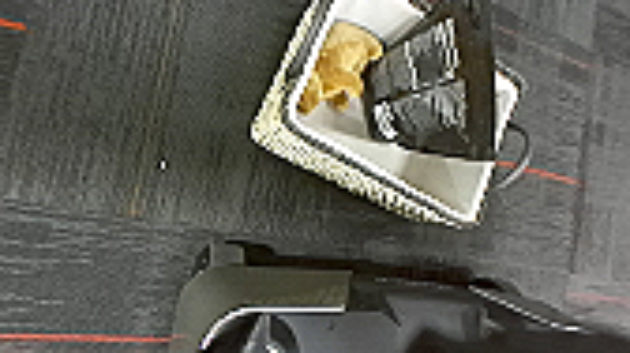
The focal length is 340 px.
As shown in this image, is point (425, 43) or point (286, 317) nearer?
point (286, 317)

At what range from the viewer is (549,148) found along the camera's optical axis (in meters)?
0.884

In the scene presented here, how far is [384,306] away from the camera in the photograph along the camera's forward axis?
0.418 m

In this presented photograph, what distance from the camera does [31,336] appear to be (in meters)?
0.494

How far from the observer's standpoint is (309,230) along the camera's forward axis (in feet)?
2.127

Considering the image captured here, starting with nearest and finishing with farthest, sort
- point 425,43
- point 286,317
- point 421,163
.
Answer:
point 286,317
point 425,43
point 421,163

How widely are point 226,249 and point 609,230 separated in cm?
108.4

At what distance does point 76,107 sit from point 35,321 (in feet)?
1.071

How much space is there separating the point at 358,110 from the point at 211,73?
281 mm

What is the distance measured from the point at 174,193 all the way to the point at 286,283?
10.65 inches

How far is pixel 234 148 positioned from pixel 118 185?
0.639 feet

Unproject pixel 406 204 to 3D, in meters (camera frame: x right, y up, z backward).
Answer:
(0.168, -0.033, -0.585)

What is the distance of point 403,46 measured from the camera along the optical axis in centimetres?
53.4

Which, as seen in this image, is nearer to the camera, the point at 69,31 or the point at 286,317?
the point at 286,317

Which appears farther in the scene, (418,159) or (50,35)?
(418,159)

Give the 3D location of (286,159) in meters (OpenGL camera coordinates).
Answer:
(-0.045, 0.049, -0.634)

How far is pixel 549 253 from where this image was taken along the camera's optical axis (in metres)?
0.878

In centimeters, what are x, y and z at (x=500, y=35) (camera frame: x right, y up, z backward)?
(46.8, 37.0, -82.3)

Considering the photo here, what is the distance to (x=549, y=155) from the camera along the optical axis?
88.3 centimetres

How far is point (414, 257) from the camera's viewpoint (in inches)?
28.86

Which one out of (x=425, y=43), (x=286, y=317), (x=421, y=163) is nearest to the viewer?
(x=286, y=317)

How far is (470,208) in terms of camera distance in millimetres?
567

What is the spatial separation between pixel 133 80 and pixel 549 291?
3.513 feet
